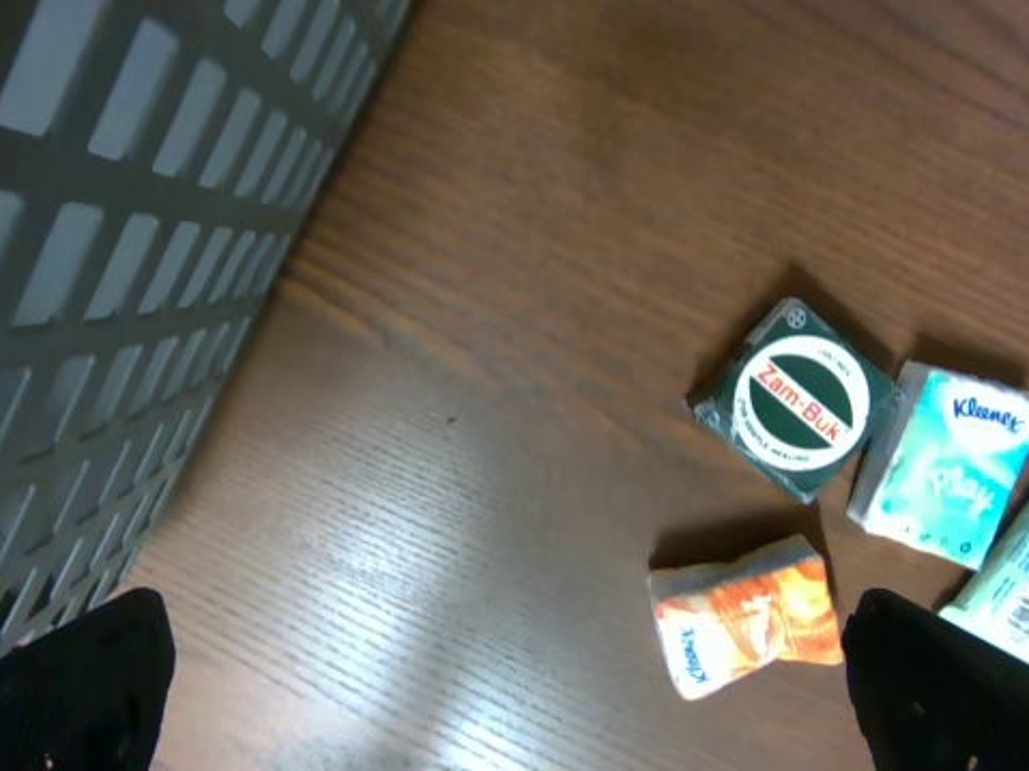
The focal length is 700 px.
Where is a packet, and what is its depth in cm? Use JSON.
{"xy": [742, 611], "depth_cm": 28.9}
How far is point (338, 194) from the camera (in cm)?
31.7
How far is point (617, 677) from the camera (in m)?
0.334
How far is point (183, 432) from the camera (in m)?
0.288
